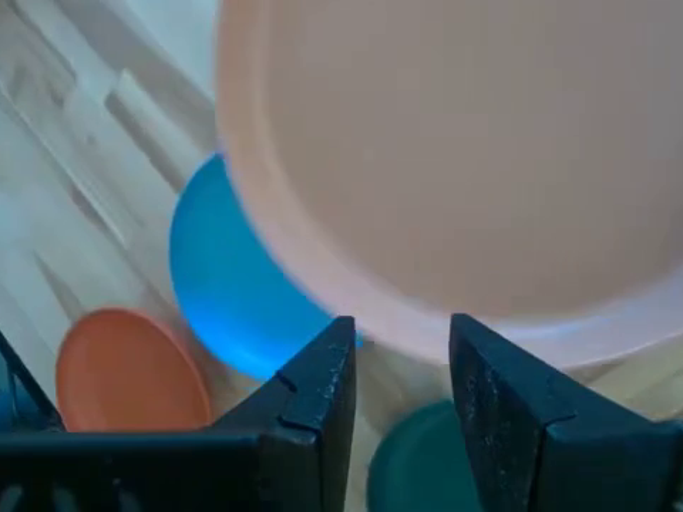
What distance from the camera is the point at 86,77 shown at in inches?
18.33

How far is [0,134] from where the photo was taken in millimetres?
524

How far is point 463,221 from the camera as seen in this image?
0.156 metres

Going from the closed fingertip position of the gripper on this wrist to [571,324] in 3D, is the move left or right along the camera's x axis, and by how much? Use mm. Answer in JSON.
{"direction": "right", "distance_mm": 57}

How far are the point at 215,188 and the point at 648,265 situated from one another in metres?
0.336

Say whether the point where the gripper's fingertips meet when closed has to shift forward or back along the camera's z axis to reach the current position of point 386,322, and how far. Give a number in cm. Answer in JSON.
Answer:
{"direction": "forward", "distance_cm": 4.7}

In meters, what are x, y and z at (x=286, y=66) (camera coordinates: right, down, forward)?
(-0.020, -0.070, 0.170)

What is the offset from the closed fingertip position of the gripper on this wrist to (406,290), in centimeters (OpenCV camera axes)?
(0.8, -0.7, 5.4)

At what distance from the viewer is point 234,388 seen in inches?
17.60

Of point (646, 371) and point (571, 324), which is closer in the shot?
point (571, 324)

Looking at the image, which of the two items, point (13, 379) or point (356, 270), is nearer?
point (356, 270)

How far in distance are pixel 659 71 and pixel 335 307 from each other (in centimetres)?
12.2

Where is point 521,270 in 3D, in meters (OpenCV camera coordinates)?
(0.059, 0.005, 0.149)

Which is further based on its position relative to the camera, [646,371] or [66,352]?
[66,352]

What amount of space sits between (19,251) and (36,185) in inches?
3.30

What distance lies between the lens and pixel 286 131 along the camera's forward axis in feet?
0.570

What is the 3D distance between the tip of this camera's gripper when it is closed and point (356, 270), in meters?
0.061

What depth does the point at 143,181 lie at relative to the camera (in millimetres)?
456

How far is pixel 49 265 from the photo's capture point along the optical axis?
523 millimetres

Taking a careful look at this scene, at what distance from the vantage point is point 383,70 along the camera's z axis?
0.162m

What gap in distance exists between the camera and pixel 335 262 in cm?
16.8

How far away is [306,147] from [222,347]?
0.283 metres

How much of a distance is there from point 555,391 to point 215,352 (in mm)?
376

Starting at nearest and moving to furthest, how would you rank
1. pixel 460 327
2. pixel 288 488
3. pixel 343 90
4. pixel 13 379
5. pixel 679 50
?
1. pixel 288 488
2. pixel 460 327
3. pixel 679 50
4. pixel 343 90
5. pixel 13 379

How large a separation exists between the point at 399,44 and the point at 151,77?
0.353 meters

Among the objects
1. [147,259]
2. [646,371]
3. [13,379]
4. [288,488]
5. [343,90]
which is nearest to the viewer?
[288,488]

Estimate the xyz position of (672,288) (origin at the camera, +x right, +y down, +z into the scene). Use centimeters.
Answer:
(9.6, 0.9, 12.8)
